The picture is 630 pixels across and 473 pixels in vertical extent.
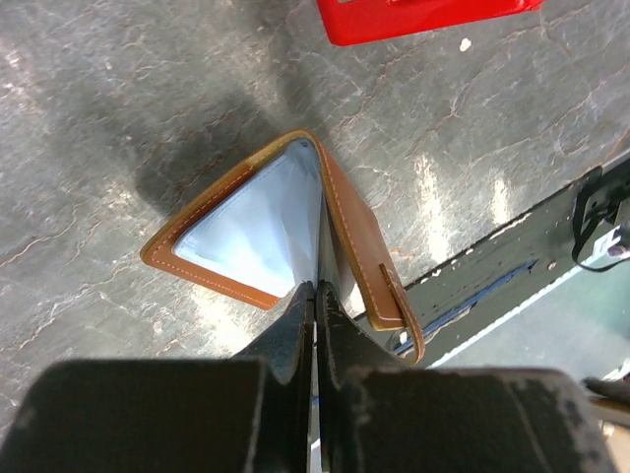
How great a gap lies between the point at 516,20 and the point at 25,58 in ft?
0.76

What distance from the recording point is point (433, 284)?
304 mm

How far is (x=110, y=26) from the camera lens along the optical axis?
13.6cm

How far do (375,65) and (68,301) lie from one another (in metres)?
0.19

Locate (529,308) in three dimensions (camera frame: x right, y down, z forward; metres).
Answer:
(0.216, 0.074, 0.397)

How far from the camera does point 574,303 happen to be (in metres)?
0.44

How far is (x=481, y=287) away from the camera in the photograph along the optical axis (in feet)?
1.10

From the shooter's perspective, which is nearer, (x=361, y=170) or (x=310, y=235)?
(x=310, y=235)

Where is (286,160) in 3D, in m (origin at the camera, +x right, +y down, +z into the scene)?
(-0.013, -0.029, 0.146)

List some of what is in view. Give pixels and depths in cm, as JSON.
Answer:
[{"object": "card holder", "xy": [349, 231], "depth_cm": 13.0}]

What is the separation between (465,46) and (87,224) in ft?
0.68

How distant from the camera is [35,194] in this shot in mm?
153

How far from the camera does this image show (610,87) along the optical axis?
0.900 feet

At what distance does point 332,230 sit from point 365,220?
28 millimetres

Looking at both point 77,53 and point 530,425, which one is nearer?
point 530,425

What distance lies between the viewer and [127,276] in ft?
0.62

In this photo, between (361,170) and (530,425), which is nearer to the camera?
(530,425)

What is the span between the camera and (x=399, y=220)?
0.25 m
